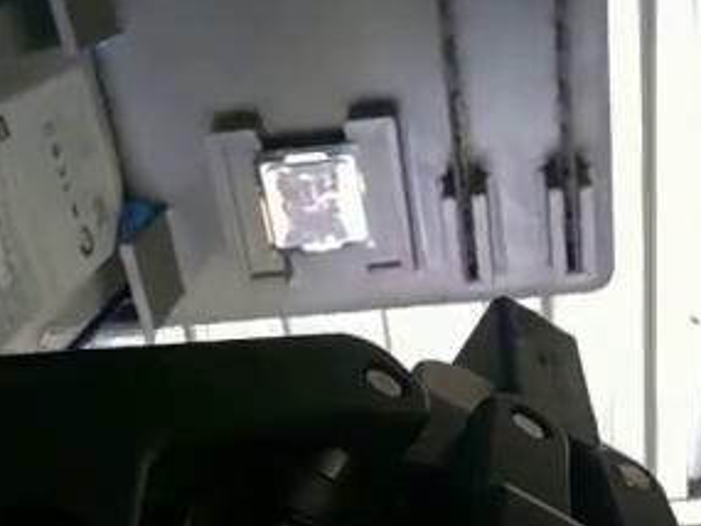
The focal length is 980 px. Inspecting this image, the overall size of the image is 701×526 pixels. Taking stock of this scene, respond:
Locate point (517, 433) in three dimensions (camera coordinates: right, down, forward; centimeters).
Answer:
(2.0, 2.0, 11.2)

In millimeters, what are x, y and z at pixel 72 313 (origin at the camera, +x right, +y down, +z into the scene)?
(-85, 17, 314)

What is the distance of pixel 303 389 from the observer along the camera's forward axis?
0.338 ft

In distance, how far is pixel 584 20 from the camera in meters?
0.32

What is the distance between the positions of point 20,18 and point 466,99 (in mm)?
137

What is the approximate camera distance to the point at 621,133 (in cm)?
34.1

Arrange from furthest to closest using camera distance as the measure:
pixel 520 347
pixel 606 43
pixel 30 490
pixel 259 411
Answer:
1. pixel 606 43
2. pixel 520 347
3. pixel 259 411
4. pixel 30 490

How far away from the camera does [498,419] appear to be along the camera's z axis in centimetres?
11.3

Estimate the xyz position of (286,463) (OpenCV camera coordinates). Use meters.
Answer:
(-0.007, 0.021, 0.101)

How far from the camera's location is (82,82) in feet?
1.10

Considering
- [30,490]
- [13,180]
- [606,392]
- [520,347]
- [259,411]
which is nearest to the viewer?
[30,490]

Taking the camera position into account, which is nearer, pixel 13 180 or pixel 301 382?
pixel 301 382

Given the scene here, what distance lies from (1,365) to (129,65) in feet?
0.90

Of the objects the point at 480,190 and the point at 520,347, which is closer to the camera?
the point at 520,347

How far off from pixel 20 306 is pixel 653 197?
21.3cm

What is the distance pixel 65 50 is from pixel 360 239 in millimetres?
109

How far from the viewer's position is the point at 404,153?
0.34m

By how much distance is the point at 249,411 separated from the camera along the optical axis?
9.7 centimetres

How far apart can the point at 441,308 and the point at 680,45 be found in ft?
0.42

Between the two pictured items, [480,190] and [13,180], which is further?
[480,190]

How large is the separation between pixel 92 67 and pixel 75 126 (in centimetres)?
2.7

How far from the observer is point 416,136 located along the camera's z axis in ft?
1.12

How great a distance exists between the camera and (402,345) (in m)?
0.38
